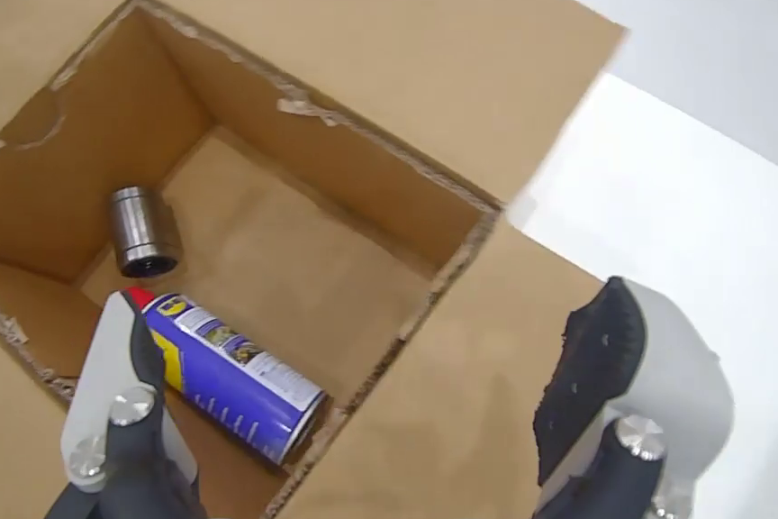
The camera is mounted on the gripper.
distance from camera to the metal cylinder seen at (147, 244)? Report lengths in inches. 14.6 inches.
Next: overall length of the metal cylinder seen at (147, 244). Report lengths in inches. 3.3 inches.
